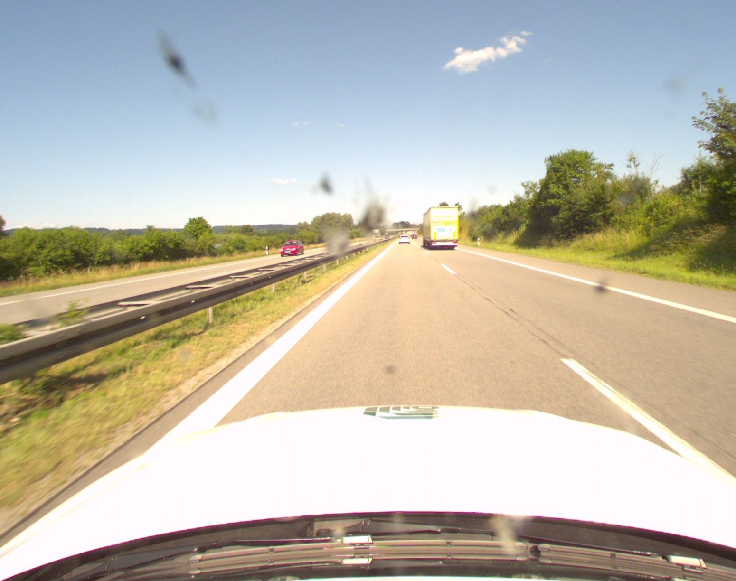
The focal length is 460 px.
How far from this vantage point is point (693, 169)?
24.1 metres

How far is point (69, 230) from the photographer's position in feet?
123

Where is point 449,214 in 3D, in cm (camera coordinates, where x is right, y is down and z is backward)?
(750, -683, -4077)

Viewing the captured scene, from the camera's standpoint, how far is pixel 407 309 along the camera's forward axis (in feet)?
30.6

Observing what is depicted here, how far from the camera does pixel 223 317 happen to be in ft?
27.9

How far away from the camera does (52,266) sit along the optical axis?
33886 millimetres

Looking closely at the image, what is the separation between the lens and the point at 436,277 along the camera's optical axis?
15.8m

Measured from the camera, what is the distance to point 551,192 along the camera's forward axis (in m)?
34.1

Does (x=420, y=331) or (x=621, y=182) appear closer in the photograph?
(x=420, y=331)

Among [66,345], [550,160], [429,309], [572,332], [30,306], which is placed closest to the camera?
[66,345]

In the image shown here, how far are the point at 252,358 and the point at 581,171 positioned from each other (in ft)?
114

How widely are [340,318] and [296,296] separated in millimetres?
3177

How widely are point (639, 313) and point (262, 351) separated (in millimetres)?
6655

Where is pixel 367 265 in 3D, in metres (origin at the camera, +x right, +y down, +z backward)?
(0.05, -1.28, -22.76)

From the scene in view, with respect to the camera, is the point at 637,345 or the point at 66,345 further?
the point at 637,345

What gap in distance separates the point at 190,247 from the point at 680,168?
48787 millimetres

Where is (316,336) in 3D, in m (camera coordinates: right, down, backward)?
(-0.74, 0.66, -7.11)

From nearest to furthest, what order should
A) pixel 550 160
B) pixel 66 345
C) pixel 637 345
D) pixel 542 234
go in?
1. pixel 66 345
2. pixel 637 345
3. pixel 550 160
4. pixel 542 234

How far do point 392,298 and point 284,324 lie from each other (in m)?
3.60

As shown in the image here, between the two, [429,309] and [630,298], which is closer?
[429,309]

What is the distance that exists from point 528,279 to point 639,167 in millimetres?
23431

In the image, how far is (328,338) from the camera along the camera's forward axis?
22.7 ft

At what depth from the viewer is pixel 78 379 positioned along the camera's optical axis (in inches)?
203
